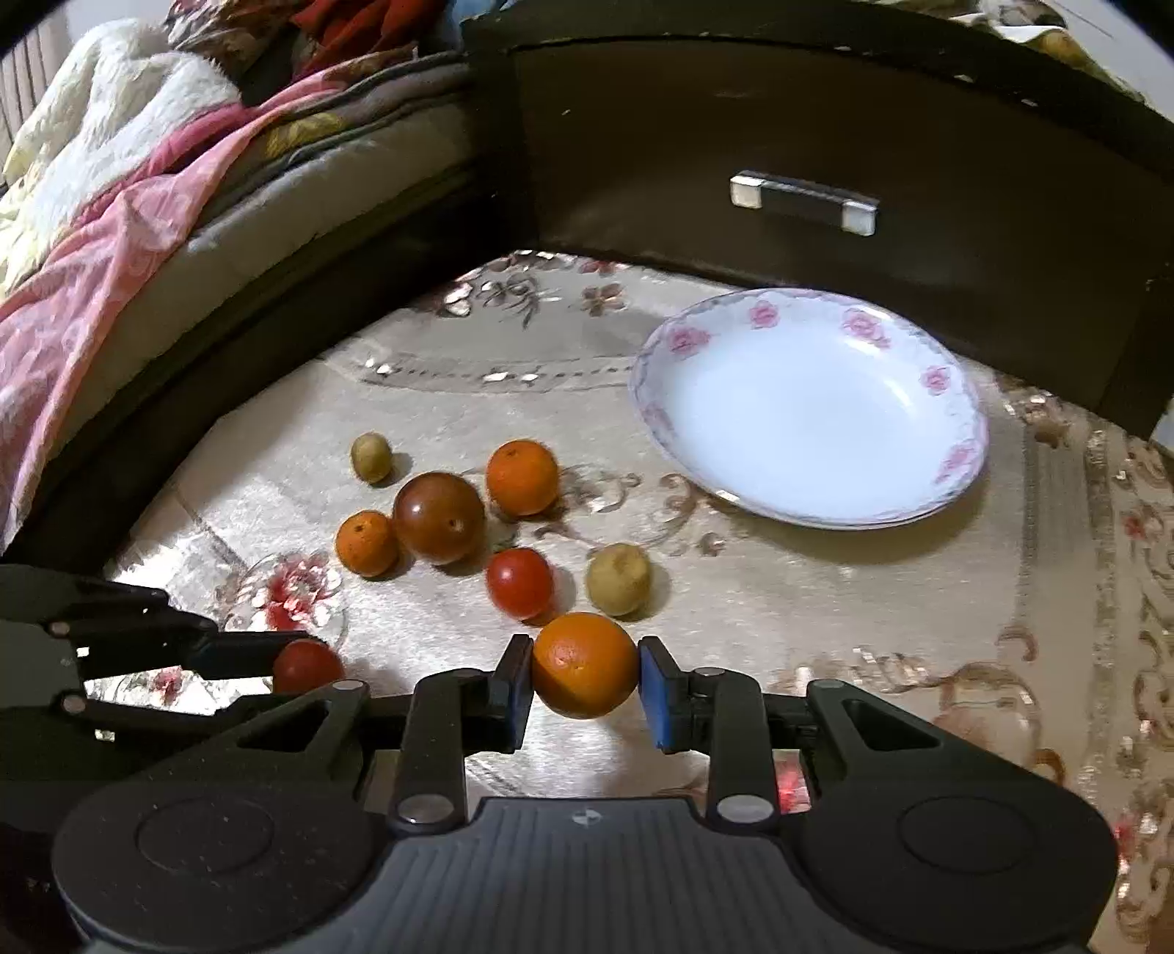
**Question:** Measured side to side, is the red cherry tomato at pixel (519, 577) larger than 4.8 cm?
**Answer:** No.

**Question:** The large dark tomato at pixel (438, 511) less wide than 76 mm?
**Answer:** Yes.

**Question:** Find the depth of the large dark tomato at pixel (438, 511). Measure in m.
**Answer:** 0.223 m.

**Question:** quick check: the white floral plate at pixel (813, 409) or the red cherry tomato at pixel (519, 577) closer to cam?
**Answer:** The red cherry tomato.

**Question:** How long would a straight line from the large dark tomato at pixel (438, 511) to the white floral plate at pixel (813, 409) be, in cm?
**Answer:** 19.5 cm.

